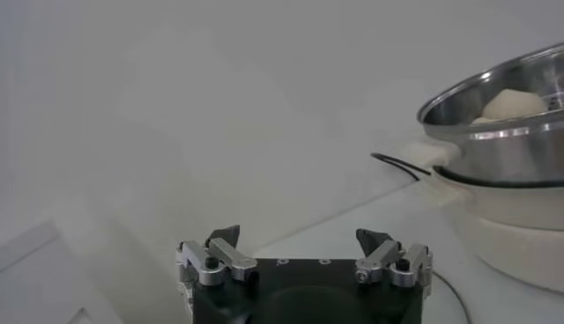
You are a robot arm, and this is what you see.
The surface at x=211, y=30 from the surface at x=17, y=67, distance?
The surface at x=211, y=30 and the surface at x=17, y=67 sit about 40.3 centimeters from each other.
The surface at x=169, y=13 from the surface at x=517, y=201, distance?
The surface at x=169, y=13 and the surface at x=517, y=201 sit about 65.0 centimeters from each other.
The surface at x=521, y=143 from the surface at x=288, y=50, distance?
The surface at x=521, y=143 and the surface at x=288, y=50 sit about 45.7 centimeters from each other.
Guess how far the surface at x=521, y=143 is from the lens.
The surface at x=521, y=143 is at a depth of 27.7 centimeters.
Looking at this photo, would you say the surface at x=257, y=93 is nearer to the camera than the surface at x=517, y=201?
nope
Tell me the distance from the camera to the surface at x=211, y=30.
Along the camera's viewing axis, the surface at x=211, y=30 is 59.5 centimeters out.
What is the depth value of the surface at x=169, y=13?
From the lens, the surface at x=169, y=13 is about 58.2 centimeters away.
